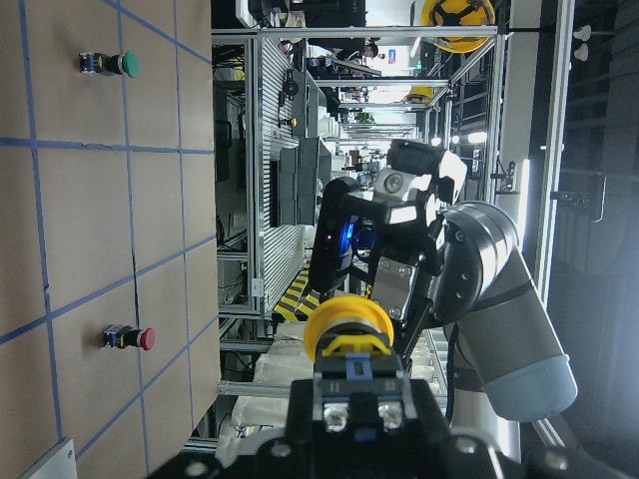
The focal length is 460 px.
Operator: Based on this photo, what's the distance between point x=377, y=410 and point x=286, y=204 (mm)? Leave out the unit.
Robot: 2060
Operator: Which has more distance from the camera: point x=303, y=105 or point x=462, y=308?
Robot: point x=303, y=105
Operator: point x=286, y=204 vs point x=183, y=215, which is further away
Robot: point x=286, y=204
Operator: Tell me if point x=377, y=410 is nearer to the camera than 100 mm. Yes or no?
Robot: No
